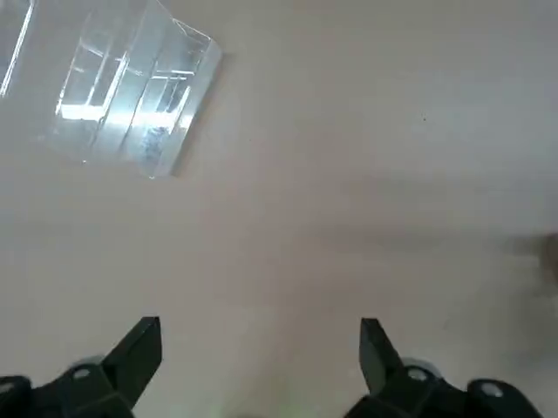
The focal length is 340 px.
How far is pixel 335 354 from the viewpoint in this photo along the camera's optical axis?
0.67 meters

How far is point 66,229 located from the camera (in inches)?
24.84

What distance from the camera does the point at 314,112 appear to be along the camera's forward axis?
0.59 meters

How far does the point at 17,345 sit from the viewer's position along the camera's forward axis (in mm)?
677

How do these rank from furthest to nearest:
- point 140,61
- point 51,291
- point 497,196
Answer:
point 51,291 > point 497,196 > point 140,61

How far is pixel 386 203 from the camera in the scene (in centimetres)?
61.3

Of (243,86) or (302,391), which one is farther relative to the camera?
(302,391)

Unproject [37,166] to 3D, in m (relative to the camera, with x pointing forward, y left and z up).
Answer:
(0.610, 0.441, 0.086)

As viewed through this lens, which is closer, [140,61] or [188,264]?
[140,61]

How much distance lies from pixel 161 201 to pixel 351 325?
0.43 m

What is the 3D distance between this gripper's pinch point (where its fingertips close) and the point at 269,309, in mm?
516

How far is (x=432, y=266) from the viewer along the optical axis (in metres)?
0.63

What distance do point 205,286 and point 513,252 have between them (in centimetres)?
58.2

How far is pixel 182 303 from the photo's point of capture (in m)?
0.66

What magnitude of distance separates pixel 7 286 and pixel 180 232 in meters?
0.36

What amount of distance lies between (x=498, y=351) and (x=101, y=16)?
94.8cm

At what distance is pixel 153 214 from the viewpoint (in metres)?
0.62

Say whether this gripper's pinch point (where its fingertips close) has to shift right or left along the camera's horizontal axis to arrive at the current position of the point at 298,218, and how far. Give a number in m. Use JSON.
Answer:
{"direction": "right", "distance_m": 0.041}

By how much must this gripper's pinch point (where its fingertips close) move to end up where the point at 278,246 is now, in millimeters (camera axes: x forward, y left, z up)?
(474, -5, -9)

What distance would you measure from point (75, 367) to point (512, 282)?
73.8cm

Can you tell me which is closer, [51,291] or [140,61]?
[140,61]

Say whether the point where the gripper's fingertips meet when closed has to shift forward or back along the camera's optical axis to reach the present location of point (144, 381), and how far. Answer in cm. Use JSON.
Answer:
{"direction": "back", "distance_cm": 3.4}

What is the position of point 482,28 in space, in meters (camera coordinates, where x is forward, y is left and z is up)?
(0.556, -0.335, 0.308)

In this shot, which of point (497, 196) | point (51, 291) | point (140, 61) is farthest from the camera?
point (51, 291)

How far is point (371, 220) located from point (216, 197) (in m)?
0.29

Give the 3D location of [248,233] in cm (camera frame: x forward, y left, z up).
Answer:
(62.7, 6.0, -3.7)

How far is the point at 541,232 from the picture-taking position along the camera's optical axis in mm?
617
